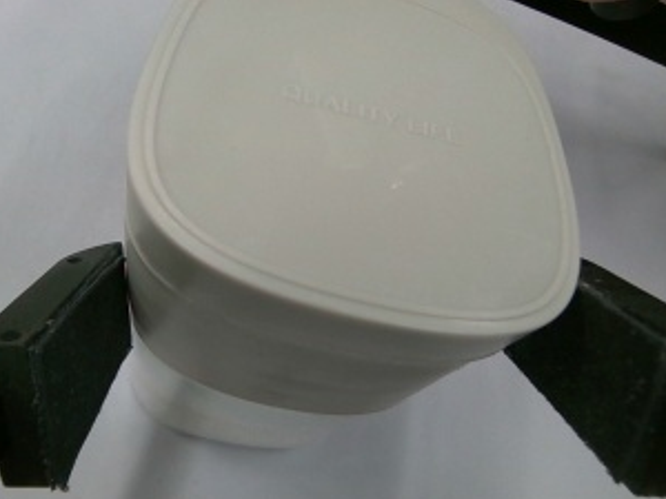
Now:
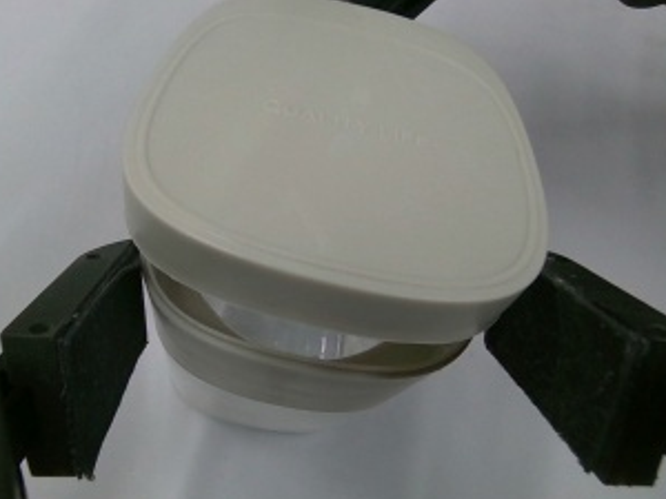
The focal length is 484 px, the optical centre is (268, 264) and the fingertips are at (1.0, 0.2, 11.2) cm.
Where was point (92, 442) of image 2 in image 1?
[67, 444]
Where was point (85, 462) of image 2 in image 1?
[57, 464]
